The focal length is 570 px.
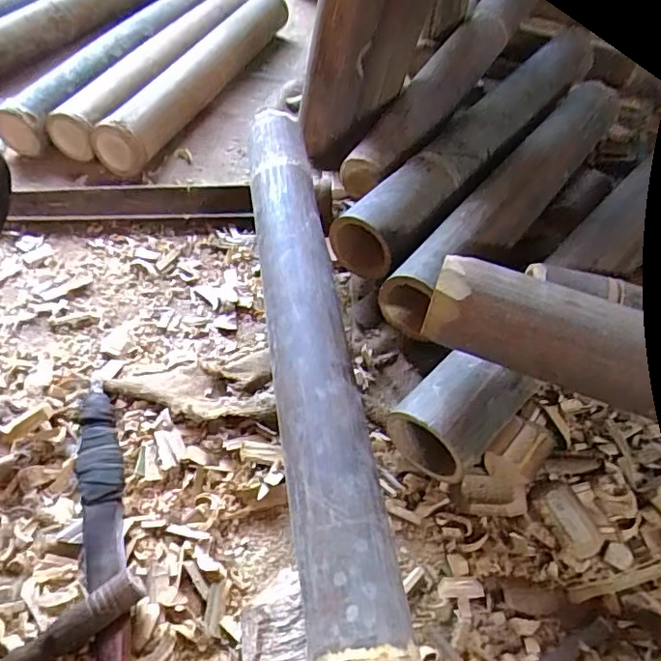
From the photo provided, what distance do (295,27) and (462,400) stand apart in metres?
0.825

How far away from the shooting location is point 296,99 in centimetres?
86.8

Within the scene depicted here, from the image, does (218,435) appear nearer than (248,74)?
Yes

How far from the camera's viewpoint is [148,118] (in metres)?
0.736

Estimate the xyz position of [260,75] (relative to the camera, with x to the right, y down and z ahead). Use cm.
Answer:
(-11.5, -41.8, 93.0)

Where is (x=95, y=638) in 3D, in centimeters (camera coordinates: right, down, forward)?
(-17.1, 22.4, 41.3)

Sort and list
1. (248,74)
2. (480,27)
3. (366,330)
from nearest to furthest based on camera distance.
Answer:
(366,330)
(480,27)
(248,74)

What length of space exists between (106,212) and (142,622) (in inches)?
18.85

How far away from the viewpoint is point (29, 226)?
2.231 feet

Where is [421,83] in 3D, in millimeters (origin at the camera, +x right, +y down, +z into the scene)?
(123, -333, 764)

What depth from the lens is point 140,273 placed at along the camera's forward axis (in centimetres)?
64.9

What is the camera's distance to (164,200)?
27.47 inches

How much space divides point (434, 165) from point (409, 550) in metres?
0.414

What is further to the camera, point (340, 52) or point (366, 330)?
point (340, 52)

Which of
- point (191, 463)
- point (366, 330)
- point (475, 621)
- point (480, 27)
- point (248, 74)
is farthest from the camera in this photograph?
point (248, 74)

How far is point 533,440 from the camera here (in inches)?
20.05

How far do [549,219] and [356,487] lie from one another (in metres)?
0.452

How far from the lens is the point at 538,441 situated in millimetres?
509

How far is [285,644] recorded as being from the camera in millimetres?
373

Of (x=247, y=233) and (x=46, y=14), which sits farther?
(x=46, y=14)

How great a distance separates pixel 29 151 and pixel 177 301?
346 mm

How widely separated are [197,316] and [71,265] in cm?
16.8

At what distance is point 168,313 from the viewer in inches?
24.34
